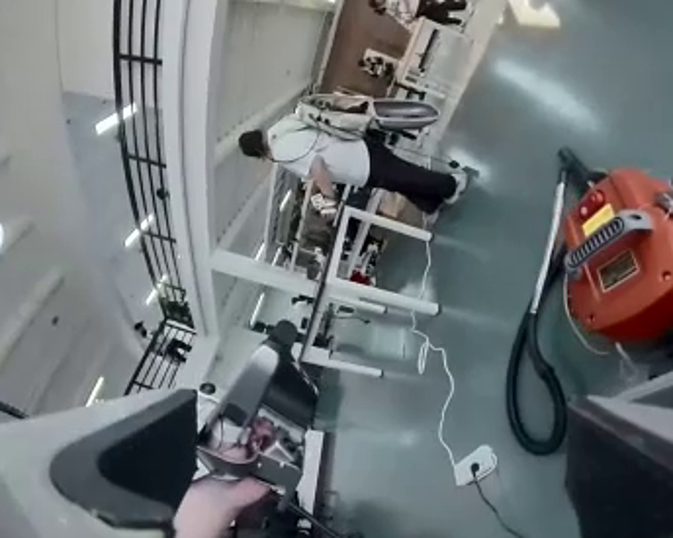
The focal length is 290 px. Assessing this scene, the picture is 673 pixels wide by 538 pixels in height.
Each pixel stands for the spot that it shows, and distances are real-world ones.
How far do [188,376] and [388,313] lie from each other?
3745mm

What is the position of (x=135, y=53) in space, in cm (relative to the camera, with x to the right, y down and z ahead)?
(-209.5, -210.3, 230.1)

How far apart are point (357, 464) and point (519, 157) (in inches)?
103.76

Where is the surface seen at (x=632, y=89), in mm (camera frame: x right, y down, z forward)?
(931, -571, 565)

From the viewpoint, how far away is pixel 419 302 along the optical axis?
1.648 metres

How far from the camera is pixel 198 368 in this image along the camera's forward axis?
4.796 metres

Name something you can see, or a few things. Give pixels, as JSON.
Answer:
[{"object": "vacuum cleaner", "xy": [652, 265]}]

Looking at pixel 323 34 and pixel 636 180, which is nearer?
pixel 636 180

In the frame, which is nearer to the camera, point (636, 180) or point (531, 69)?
point (636, 180)

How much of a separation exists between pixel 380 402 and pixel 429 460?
1.005m

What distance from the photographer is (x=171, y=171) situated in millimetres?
2909

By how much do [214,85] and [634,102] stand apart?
3073mm

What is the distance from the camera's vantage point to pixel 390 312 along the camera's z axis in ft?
9.025

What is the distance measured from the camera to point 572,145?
85.0cm

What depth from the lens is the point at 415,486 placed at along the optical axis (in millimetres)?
1325

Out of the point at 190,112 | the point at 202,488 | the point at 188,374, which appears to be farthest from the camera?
the point at 188,374

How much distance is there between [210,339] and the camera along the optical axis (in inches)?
204.69

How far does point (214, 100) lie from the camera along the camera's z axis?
101.16 inches
